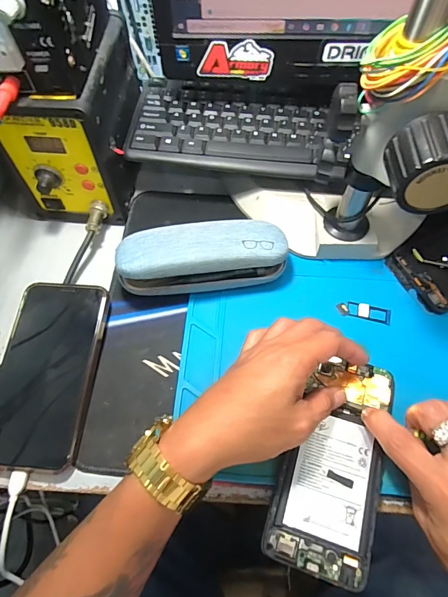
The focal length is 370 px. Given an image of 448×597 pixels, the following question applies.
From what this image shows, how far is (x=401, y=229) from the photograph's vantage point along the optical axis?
0.383 metres

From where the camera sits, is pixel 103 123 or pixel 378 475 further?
pixel 103 123

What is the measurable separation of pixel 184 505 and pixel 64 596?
8.9cm

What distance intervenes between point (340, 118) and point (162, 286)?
202 millimetres

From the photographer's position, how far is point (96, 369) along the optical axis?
1.082 ft

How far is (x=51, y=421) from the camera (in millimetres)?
348

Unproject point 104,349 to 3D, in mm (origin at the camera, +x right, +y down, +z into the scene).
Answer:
(-109, 47, 342)

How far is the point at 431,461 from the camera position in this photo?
0.794ft

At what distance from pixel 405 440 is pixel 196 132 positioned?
0.336 m

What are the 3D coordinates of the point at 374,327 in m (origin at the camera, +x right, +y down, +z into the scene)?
(0.139, 0.027, 0.346)

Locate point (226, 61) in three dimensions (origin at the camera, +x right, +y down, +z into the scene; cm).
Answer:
(0.2, -22.5, 35.6)

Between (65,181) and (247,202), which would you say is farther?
(247,202)

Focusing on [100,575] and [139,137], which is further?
[139,137]

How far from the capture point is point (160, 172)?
44.8cm

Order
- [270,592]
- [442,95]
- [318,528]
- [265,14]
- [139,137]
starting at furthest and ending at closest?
[270,592] > [139,137] > [265,14] > [318,528] > [442,95]

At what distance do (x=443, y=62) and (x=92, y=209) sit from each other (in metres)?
0.310

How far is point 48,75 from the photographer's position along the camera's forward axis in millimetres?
282

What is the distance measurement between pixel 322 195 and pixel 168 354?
22.4 cm

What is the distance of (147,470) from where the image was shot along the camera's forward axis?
24.0cm

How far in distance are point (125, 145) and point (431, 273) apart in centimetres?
33.2

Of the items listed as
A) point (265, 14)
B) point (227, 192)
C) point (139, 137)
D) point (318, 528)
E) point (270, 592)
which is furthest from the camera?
point (270, 592)

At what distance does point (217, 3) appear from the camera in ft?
1.059

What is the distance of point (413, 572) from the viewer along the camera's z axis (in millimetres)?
387
